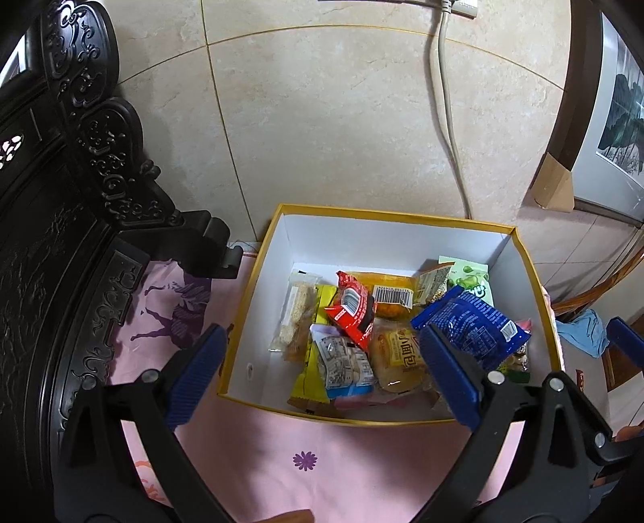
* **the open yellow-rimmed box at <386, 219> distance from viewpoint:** 29.1 cm
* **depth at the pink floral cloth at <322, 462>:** 20.8 cm
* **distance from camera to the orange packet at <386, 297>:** 29.4 cm
